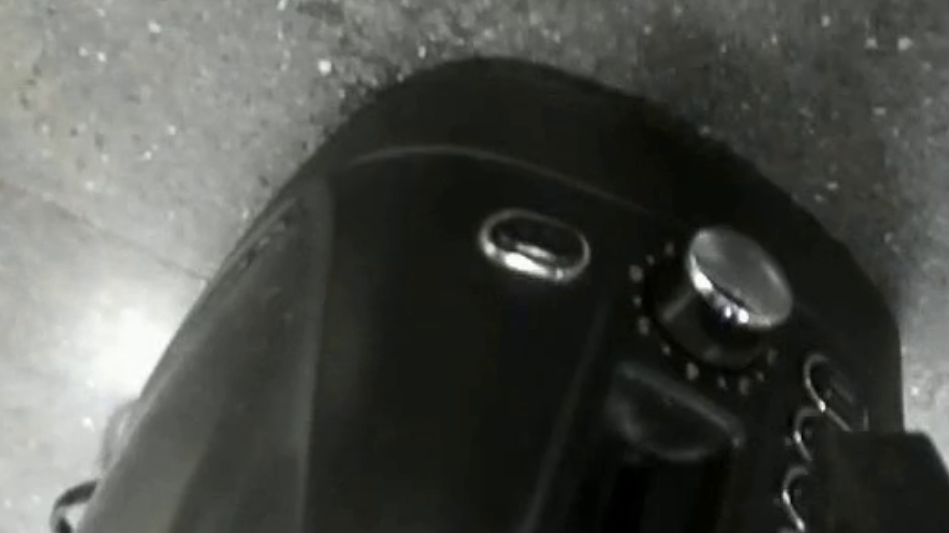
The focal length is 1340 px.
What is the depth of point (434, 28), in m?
0.294
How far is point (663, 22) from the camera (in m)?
0.284
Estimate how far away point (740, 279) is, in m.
0.275
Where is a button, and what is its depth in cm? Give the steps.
Position in the image: (530, 242)
Endpoints: (482, 228), (587, 263)
Apparent size = √((587 − 482)² + (263 − 228)²) = 111 px
Real size ≈ 2.2 cm
Depth = focal length × real size ÷ apparent size = 1340 × 2.2 ÷ 111 = 26.6 cm
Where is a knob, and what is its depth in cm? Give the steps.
Position in the image: (725, 293)
Endpoints: (676, 258), (769, 338)
Apparent size = √((769 − 676)² + (338 − 258)²) = 123 px
Real size ≈ 2.5 cm
Depth = focal length × real size ÷ apparent size = 1340 × 2.5 ÷ 123 = 27.2 cm
